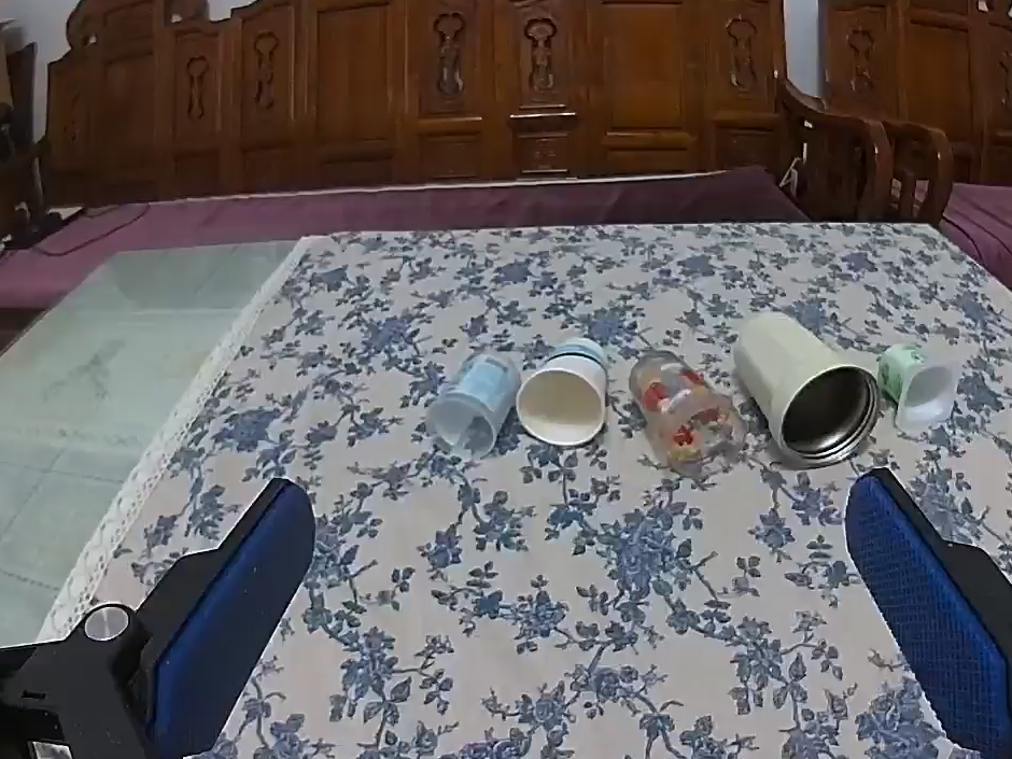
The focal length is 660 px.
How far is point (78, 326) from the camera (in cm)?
71.3
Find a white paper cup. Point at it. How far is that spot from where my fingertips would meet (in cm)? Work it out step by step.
Where the fingertips would meet: at (581, 465), depth ~ 13.1 cm
White paper cup: at (562, 399), depth ~ 52.2 cm
Ahead = object depth - fingertip depth = 52.2 - 13.1 = 39.1 cm
Right of the fingertips ~ -1.5 cm
Down from the fingertips ~ 5.0 cm
Total distance = sqrt(ahead**2 + right**2 + down**2) = sqrt(39.1**2 + (-1.5)**2 + 5.0**2) = 39.4 cm
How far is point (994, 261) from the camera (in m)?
1.077
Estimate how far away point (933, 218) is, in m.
1.065
